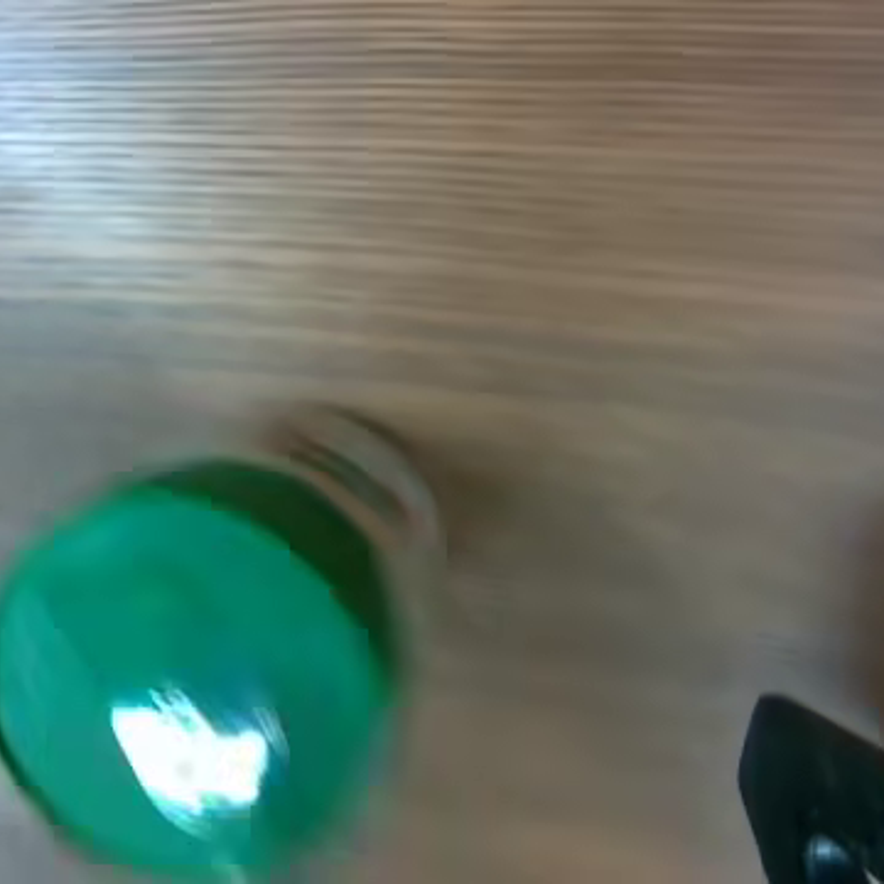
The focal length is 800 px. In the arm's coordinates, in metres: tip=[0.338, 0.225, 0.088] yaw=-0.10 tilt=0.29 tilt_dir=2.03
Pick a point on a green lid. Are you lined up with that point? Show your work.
Green lid: at (190, 654)
Where the gripper would land: (383, 653)
Offset right in the picture ≈ -0.027 m
Offset up in the picture ≈ 0.000 m
Picture right, in the arm's axes = (cos(yaw), sin(yaw)) = (cos(-0.10), sin(-0.10)) = (0.995, -0.100)
Picture up, in the arm's axes = (-sin(yaw), cos(yaw)) = (0.100, 0.995)
Move = offset right · picture right + offset up · picture up = -0.027 · (0.995, -0.100) + 0.000 · (0.100, 0.995) = (-0.027, 0.003) m
New position = tip + move = (0.338, 0.225) + (-0.027, 0.003) = (0.311, 0.228) m
Distance to move = √((-0.027)² + 0.003²) = 0.027 m
Lined up (within 0.02 m)? 0.027 ≥ 0.02, so no
